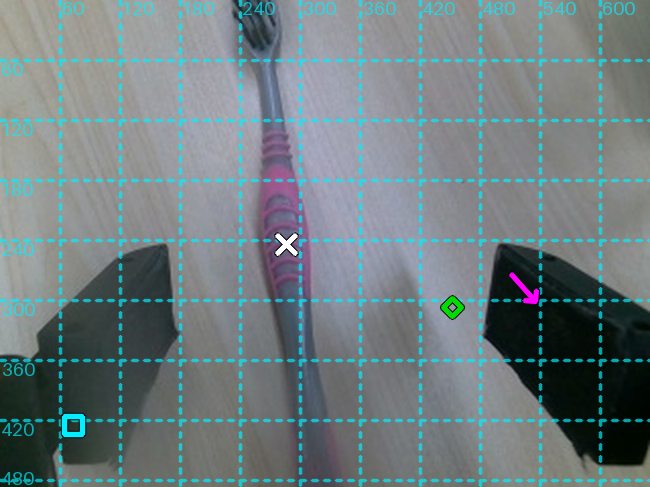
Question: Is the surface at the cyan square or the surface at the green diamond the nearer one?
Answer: the surface at the cyan square

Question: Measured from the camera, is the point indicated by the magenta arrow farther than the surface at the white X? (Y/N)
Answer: N

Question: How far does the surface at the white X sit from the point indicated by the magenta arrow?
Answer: 64 mm

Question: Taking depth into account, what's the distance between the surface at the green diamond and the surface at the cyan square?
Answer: 107 mm

